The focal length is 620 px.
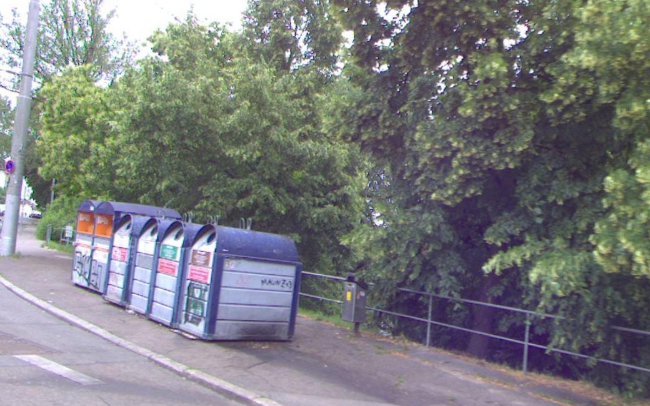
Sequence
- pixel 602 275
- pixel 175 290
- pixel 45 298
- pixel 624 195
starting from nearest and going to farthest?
pixel 624 195 → pixel 602 275 → pixel 175 290 → pixel 45 298

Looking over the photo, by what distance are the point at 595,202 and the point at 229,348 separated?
5660mm

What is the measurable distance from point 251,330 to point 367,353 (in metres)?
1.85

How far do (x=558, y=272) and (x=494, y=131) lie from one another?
2.50 metres

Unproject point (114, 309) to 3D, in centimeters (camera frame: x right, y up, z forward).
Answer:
(-382, -192, 1210)

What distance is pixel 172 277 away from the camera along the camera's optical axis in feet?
34.8

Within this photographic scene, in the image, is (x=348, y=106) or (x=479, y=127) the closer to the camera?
(x=479, y=127)

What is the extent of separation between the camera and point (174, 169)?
689 inches

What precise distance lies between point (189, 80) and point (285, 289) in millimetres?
8258

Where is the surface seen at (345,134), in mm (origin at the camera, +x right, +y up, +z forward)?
(405, 1222, 11791)

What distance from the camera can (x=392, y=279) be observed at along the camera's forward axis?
1084 centimetres

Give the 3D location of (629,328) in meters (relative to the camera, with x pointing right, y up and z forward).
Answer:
(4.13, -1.63, 7.78)

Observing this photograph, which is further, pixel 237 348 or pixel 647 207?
pixel 237 348

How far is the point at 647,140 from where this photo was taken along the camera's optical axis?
643 cm

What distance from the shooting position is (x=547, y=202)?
8802mm

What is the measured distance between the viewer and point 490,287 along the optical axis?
428 inches

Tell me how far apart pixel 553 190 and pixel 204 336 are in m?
5.50

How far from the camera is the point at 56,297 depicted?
13.2 meters

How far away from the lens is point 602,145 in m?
8.45

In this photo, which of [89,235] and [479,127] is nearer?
[479,127]

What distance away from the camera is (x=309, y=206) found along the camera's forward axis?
16148 millimetres

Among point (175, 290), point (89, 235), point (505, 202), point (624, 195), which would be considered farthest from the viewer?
point (89, 235)

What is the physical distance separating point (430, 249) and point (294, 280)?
7.40 ft
